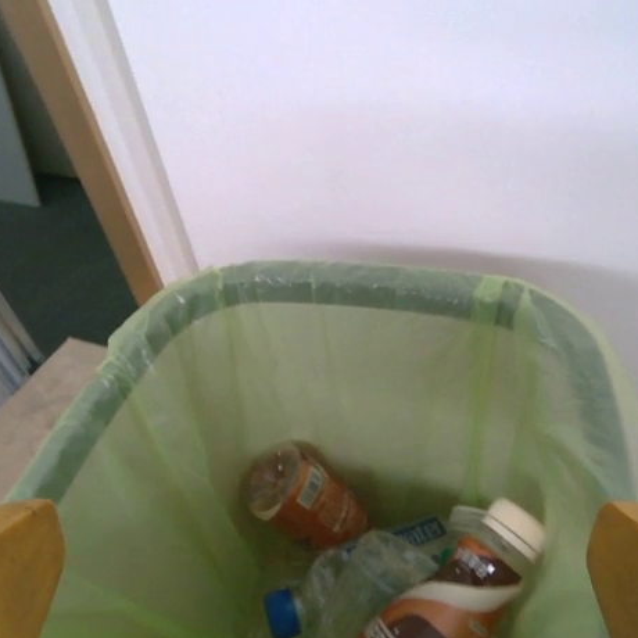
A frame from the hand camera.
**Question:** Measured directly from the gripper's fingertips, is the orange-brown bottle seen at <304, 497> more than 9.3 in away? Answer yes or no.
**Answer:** Yes.

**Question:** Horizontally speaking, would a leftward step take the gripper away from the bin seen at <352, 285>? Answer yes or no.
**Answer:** Yes.

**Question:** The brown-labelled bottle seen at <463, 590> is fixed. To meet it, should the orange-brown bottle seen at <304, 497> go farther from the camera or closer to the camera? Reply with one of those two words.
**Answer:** Closer.

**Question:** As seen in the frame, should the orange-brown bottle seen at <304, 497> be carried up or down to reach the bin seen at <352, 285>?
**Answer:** Up.

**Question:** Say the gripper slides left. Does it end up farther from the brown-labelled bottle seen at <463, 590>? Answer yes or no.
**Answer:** Yes.

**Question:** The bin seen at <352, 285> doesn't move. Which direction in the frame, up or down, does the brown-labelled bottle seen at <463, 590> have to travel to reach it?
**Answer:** Up.

